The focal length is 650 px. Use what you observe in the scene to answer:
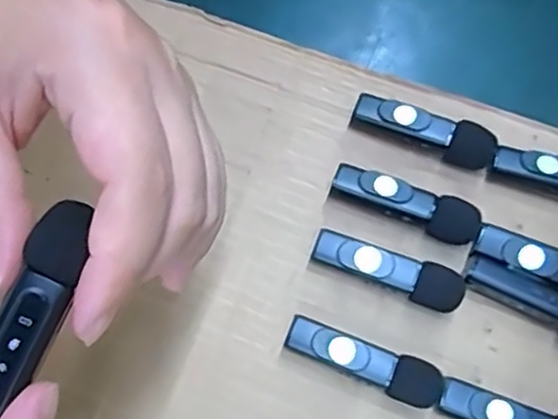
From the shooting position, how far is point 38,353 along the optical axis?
6.40 inches

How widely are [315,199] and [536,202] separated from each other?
10.1cm

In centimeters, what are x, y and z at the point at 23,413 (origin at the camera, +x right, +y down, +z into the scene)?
(-6.2, 5.0, 15.5)

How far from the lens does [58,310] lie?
164 millimetres

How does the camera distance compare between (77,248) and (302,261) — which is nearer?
(77,248)

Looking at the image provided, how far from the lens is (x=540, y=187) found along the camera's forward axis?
304mm

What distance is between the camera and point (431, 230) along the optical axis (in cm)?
29.8

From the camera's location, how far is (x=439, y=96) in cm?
32.2

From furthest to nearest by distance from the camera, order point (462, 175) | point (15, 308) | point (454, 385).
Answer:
point (462, 175)
point (454, 385)
point (15, 308)

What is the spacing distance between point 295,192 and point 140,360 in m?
0.103

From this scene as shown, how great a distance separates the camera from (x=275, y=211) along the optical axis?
30.2 cm

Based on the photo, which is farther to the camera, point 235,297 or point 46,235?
point 235,297

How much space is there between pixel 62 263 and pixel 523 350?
0.207 meters

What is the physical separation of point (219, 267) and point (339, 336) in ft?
0.201

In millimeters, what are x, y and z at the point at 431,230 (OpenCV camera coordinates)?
(68, 9, 298)

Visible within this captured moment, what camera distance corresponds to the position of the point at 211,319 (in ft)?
0.932

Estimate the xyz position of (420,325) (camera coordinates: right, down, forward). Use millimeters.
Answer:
(61, 51, 290)

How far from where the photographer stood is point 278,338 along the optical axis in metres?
0.284

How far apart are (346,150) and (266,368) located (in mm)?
108

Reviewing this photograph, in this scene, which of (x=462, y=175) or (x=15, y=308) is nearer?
(x=15, y=308)

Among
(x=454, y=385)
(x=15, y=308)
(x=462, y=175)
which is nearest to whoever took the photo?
(x=15, y=308)

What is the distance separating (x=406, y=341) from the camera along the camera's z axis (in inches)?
11.31

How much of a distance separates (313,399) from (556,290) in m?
0.110
